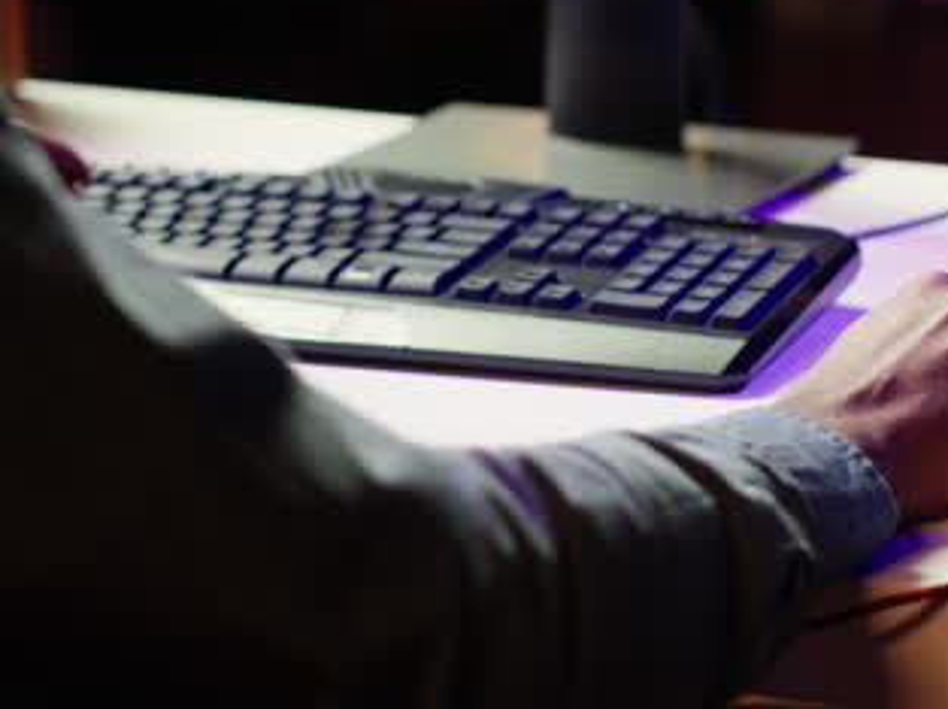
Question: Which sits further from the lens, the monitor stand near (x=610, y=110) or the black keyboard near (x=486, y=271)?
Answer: monitor stand

